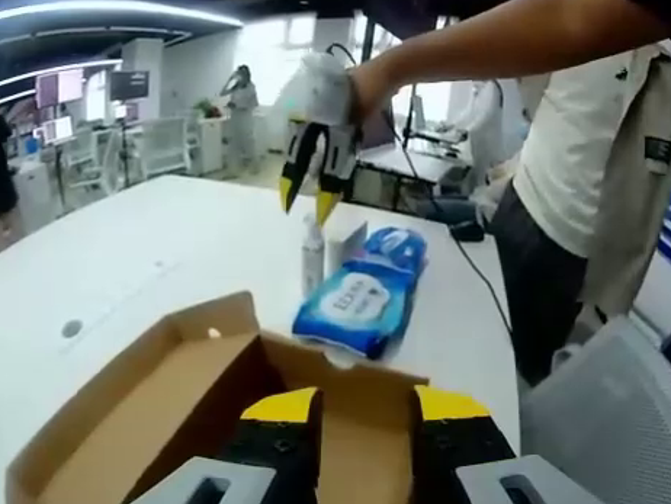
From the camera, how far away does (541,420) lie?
9.59 inches

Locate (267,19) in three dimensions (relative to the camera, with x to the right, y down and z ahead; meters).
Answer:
(-1.323, -4.101, 4.198)

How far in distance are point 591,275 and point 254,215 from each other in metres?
0.818

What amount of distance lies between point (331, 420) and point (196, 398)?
0.459 feet

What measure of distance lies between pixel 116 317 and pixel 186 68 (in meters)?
6.390

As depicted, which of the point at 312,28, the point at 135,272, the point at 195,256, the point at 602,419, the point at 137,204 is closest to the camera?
the point at 602,419

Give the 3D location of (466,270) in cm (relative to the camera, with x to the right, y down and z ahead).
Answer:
(25.6, 3.7, 55.8)

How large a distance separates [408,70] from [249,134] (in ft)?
15.456

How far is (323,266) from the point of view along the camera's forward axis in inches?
17.34

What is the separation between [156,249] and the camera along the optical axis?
55.4 cm

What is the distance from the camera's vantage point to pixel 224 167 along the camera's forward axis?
4.161 m

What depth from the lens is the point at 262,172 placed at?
13.164 feet

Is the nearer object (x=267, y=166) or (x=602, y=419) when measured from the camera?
(x=602, y=419)

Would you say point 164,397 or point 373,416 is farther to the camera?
point 373,416

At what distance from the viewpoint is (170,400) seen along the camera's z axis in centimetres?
20.9

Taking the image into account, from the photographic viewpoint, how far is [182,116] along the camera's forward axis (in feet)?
8.035

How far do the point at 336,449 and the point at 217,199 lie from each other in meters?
0.753

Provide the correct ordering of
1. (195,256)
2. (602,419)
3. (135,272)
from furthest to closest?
(195,256)
(135,272)
(602,419)

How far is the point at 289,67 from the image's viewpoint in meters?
4.473

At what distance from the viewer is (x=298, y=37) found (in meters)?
4.254

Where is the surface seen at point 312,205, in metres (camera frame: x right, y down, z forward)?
(-0.062, -0.125, 0.821)

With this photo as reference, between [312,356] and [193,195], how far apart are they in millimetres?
776

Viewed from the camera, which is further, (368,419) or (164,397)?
(368,419)
